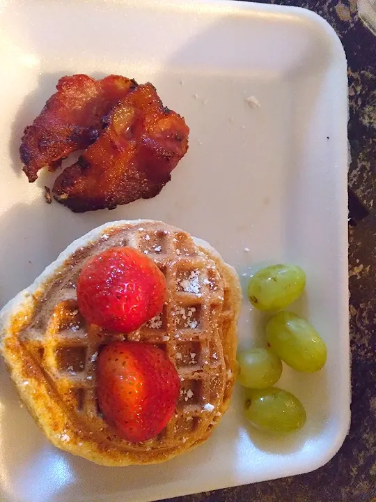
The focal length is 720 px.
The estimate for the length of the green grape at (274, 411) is 2.8 centimetres.
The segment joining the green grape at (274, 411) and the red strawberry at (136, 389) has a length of 7.9 centimetres.
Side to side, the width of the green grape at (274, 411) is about 2.0 centimetres.
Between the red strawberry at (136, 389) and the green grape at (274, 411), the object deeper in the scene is the green grape.
